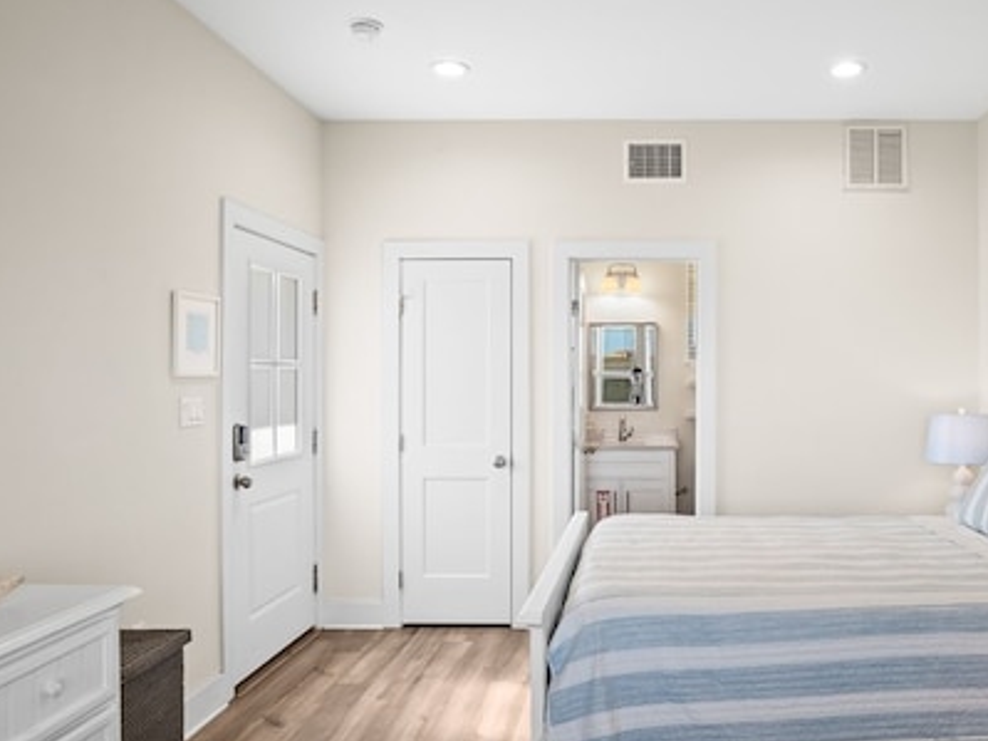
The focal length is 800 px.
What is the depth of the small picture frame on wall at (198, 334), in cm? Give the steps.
Endpoints: (194, 294), (194, 378)
Real span ≈ 32.8 cm
Apparent span = 378 − 294 = 84 px
Distance from the camera = focal length × real span / apparent span = 800 × 32.8 / 84 = 312.4 cm
